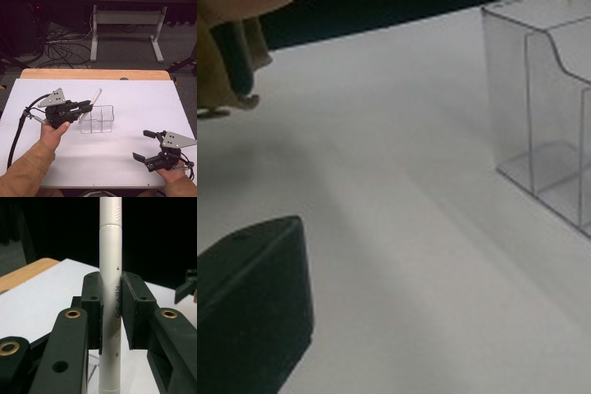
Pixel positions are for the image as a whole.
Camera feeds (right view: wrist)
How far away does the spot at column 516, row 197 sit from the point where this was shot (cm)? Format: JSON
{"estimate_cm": 29.8}
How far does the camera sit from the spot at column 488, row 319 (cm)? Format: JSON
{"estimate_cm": 22.7}
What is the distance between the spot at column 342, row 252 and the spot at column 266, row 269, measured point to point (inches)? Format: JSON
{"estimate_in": 8.3}
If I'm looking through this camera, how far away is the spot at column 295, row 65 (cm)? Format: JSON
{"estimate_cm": 54.7}
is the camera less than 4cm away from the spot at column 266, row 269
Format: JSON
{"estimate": false}
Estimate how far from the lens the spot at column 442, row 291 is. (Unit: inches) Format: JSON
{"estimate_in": 9.7}
